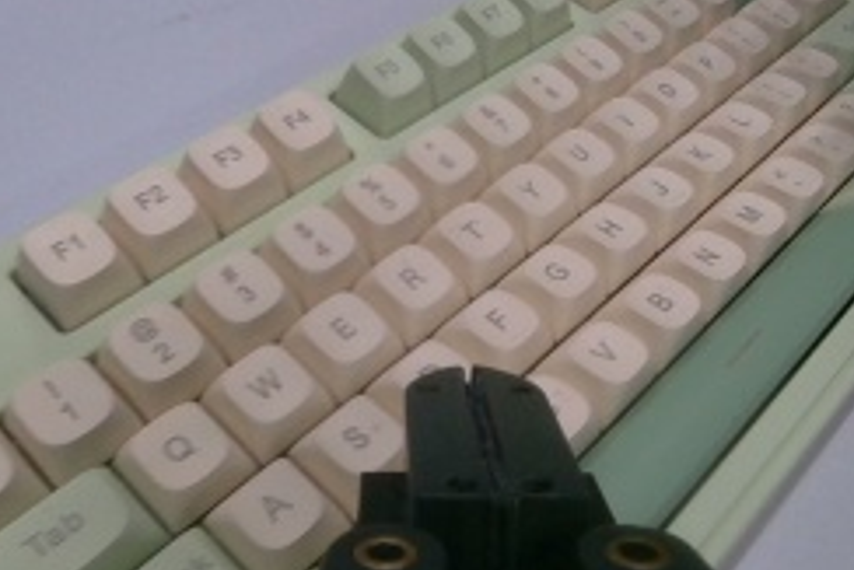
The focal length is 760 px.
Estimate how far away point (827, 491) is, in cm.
16.5
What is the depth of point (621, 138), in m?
0.183
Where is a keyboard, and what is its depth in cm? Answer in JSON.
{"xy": [628, 190], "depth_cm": 17.3}
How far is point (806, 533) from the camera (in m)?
0.159
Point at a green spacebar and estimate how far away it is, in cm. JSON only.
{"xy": [659, 449], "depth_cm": 13.7}
